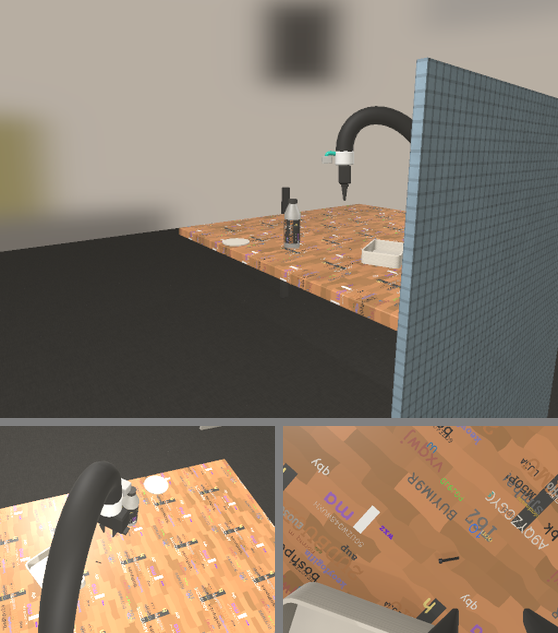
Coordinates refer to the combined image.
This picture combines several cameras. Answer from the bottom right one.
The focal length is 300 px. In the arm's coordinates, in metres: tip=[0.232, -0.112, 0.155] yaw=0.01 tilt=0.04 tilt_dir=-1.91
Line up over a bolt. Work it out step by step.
Bolt: at (447, 559)
Where the gripper would land: (479, 533)
Gap right in the image ≈ -0.029 m
Gap up in the image ≈ -0.024 m
Image right, in the arm's axes = (cos(yaw), sin(yaw)) = (cos(0.01), sin(0.01)) = (1.000, 0.010)
Image up, in the arm's axes = (-sin(yaw), cos(yaw)) = (-0.010, 1.000)
Move = gap right × image right + gap up × image up = -0.029 × (1.000, 0.010) + (-0.024) × (-0.010, 1.000) = (-0.029, -0.024) m
New position = tip + move = (0.232, -0.112) + (-0.029, -0.024) = (0.203, -0.136) m
Length of the move = √((-0.029)² + (-0.024)²) = 0.038 m
Lined up to begin with (within 0.02 m)? 0.038 ≥ 0.02, so no
